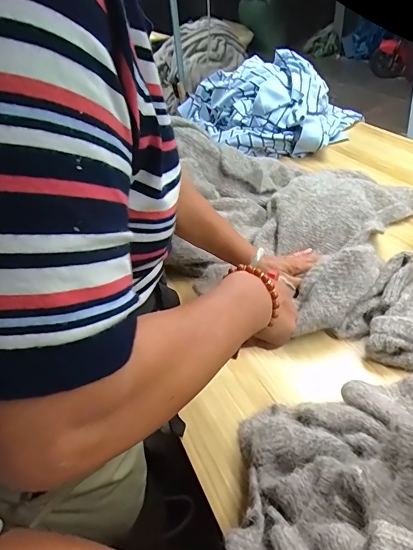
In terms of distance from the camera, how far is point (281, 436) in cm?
45.0

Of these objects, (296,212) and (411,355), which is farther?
(296,212)

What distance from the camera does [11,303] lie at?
0.17 metres

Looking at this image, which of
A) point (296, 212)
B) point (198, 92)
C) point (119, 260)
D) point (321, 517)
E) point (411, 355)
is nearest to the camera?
point (119, 260)

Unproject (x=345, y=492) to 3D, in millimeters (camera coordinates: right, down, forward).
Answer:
(127, 199, 359)

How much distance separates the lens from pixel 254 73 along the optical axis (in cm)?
114.8

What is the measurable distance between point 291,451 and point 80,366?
12.25 inches

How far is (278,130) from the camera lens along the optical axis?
3.739ft

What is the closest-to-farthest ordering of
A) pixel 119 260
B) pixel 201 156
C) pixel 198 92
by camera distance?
1. pixel 119 260
2. pixel 201 156
3. pixel 198 92

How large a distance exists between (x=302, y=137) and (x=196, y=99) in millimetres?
418

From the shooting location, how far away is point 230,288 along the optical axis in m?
0.34

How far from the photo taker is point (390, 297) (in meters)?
0.61

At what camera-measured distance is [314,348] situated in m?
0.63

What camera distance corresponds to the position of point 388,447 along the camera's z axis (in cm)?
38.3

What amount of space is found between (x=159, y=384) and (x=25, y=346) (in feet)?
0.29

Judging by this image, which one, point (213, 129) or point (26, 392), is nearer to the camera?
point (26, 392)

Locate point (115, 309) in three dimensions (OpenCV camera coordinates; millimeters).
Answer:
(-47, 18, 205)

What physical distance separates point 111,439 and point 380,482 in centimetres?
27.3

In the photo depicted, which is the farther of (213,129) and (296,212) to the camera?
(213,129)

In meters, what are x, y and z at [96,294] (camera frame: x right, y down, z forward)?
(-0.054, 0.010, 0.194)

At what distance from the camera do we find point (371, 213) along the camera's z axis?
75.5cm

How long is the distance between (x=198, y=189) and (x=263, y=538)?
589 mm

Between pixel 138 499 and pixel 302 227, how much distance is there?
20.69 inches
